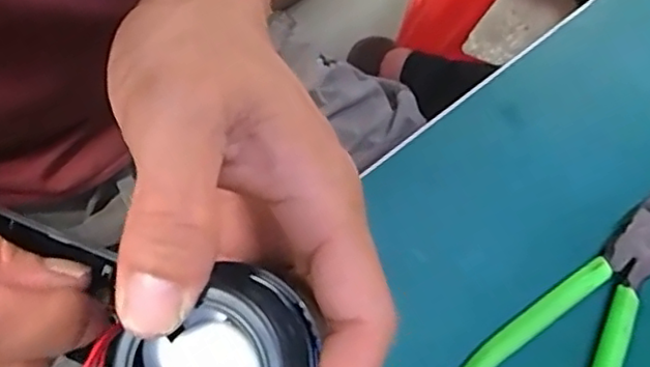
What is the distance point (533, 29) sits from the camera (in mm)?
1109

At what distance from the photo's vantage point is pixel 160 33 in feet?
0.62

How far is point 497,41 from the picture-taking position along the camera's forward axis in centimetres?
112.2

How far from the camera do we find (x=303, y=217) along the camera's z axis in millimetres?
190

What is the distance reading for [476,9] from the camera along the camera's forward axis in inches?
33.79

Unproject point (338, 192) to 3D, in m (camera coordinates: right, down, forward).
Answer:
(0.003, 0.003, 0.191)

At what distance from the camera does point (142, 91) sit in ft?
0.58

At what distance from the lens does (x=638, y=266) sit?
28.9cm

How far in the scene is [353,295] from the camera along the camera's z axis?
0.19 m

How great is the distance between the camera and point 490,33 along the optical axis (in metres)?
1.13
